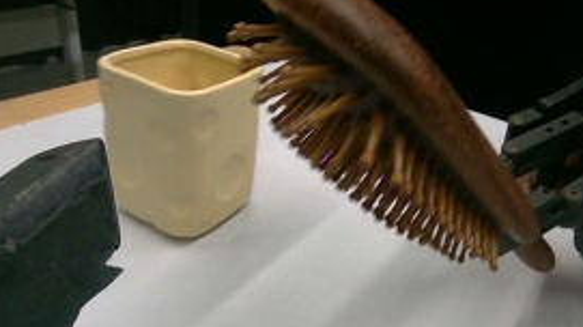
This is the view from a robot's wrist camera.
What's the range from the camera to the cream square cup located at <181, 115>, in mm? Depth: 261 millimetres.
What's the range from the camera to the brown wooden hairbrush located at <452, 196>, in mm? Depth: 163 millimetres.
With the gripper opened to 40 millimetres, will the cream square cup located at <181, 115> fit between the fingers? nope
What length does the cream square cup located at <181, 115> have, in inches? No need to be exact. Around 5 inches, longest side.
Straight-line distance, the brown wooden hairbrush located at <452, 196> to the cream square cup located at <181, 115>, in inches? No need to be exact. About 6 inches, straight-line.
